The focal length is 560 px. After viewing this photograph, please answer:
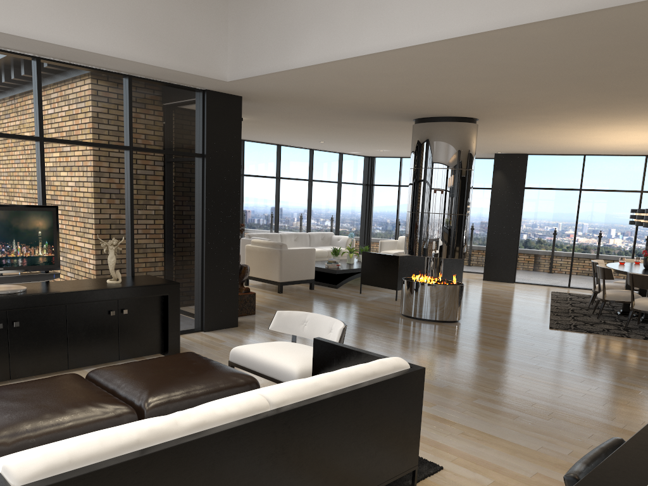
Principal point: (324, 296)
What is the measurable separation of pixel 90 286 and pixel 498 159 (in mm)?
9402

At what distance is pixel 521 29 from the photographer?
11.8 feet

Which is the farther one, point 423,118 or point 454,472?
point 423,118

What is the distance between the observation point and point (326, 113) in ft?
24.5

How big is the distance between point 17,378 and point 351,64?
383 cm

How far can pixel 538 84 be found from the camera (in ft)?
16.9

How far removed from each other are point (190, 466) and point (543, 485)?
2264 mm

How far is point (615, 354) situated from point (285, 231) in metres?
7.82

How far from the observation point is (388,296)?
9685mm

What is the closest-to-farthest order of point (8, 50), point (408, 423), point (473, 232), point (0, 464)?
1. point (0, 464)
2. point (408, 423)
3. point (8, 50)
4. point (473, 232)

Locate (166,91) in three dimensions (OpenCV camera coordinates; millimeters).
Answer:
(-1668, -2167, 5901)

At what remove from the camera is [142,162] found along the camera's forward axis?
5830 millimetres

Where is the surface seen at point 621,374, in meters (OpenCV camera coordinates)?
(3.00, 0.78, 5.64)

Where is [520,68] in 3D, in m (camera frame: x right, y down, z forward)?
(1.61, -1.87, 4.58)

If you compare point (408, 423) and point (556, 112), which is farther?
point (556, 112)

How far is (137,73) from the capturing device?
545cm

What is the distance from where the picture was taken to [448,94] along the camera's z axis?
19.1 ft

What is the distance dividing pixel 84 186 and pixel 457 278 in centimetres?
705

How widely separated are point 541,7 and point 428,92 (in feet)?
7.75

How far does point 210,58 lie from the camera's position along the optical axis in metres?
5.49

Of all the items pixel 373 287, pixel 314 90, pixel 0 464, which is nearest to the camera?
pixel 0 464

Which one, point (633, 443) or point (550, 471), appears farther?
point (550, 471)

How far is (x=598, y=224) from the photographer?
11389 mm
